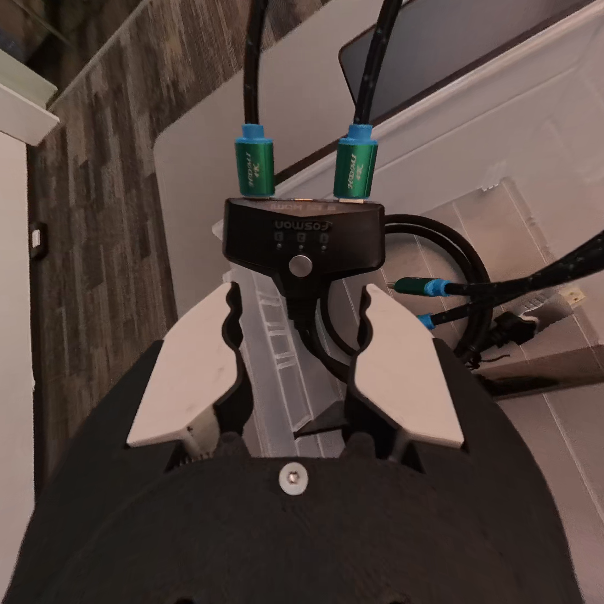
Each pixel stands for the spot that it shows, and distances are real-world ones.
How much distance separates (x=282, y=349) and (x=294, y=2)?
178.2 cm

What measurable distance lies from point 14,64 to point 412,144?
3444mm

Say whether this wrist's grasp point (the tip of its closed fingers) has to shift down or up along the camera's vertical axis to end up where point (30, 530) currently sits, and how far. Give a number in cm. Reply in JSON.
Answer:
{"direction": "down", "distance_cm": 4.9}

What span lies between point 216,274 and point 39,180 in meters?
3.001

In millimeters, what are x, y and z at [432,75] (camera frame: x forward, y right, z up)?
(222, 114, 198)

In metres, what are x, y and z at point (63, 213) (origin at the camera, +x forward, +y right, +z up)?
(1.931, -1.819, 0.675)

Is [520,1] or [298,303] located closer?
[298,303]

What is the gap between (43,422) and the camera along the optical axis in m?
1.745

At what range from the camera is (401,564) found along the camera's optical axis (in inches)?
1.56

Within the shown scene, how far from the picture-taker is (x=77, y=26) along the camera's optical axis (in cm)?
213.5

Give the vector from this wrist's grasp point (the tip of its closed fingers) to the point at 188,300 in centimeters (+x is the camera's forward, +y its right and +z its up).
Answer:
(16.6, -13.8, -0.7)

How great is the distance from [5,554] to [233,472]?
102.35 inches

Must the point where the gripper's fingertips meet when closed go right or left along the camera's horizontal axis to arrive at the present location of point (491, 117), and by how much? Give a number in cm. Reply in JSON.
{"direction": "right", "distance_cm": 10.1}

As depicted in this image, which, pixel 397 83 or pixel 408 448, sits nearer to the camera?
pixel 408 448

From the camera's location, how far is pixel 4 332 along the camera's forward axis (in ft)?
5.675

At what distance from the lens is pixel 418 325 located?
9.7cm

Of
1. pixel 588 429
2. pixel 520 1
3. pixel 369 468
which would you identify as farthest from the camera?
pixel 520 1

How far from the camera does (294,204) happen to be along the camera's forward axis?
0.140m

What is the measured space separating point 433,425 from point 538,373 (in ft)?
0.421

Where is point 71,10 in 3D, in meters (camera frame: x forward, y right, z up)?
(2.190, -1.989, 2.521)

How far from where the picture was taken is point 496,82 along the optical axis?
4.55 inches

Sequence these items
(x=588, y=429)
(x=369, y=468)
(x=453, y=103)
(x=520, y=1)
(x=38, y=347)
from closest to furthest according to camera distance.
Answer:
(x=369, y=468) → (x=453, y=103) → (x=588, y=429) → (x=520, y=1) → (x=38, y=347)

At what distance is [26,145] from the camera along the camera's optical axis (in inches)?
89.64

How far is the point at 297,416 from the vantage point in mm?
169

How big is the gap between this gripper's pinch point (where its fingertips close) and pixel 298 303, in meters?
0.030

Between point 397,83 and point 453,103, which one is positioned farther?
point 397,83

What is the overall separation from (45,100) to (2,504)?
3069mm
